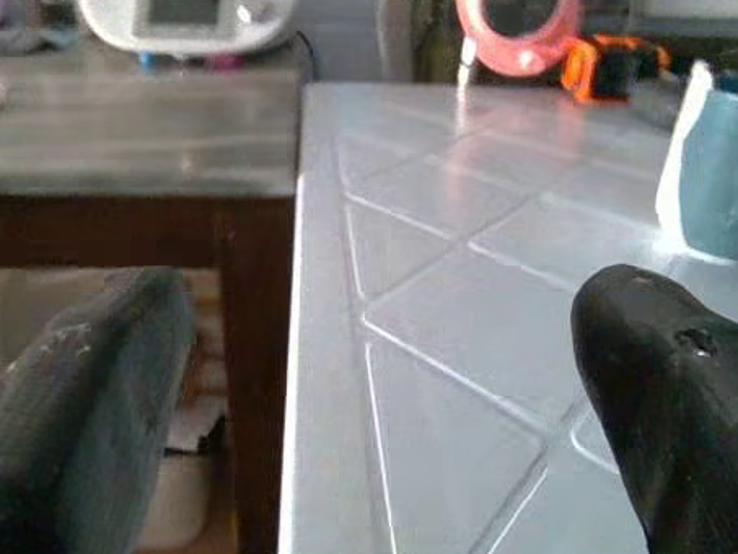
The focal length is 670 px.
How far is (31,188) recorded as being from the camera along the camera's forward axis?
18.20 inches

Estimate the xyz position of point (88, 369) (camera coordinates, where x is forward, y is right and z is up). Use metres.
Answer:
(0.067, -0.029, -0.010)

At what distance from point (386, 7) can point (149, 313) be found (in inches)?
33.80

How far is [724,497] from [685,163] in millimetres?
337

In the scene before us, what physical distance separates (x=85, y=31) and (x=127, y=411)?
102.3cm

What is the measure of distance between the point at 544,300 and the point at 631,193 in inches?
7.36

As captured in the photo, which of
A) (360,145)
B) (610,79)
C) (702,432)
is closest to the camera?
(702,432)

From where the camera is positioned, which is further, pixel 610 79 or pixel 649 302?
pixel 610 79

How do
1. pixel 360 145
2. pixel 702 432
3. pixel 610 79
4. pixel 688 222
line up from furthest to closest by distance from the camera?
pixel 610 79 → pixel 360 145 → pixel 688 222 → pixel 702 432

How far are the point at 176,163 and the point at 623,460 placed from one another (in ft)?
1.469

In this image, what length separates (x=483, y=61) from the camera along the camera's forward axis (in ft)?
2.423

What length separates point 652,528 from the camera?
8.1cm

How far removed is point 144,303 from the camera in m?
0.082

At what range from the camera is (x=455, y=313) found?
31.6cm

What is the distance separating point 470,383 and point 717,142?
192 millimetres

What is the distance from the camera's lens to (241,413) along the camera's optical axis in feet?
1.976

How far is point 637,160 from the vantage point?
1.779 ft

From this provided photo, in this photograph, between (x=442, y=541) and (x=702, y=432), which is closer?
(x=702, y=432)

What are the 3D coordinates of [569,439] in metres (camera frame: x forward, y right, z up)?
(0.242, 0.072, -0.059)

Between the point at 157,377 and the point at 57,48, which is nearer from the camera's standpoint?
the point at 157,377

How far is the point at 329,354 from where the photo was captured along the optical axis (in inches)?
11.06

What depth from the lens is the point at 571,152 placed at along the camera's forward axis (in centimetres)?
55.4

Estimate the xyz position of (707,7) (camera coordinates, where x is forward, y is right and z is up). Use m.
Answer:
(0.752, 0.386, 0.308)
